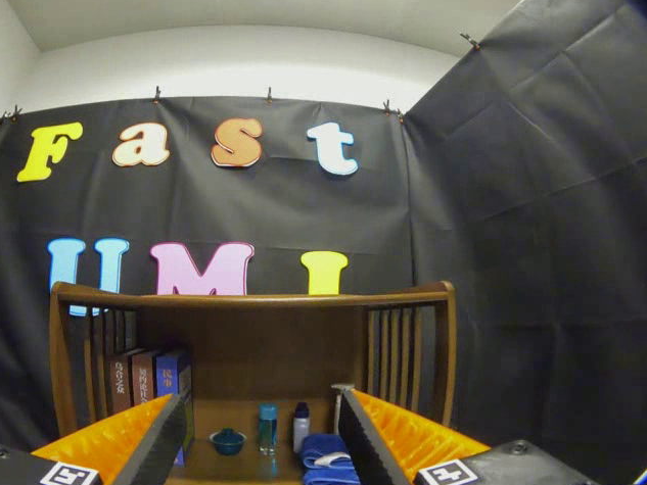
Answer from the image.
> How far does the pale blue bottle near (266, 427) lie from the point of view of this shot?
around 22.6 inches
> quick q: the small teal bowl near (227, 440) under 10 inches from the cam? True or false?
false
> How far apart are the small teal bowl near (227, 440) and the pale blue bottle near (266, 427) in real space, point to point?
around 3.6 inches
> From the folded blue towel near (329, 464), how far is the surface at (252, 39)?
around 94.3 inches
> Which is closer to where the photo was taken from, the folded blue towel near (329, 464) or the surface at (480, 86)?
the folded blue towel near (329, 464)
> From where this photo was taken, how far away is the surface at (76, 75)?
around 56.0 inches
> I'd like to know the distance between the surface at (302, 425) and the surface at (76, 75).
around 93.7 inches
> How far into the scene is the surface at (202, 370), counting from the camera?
around 26.1 inches
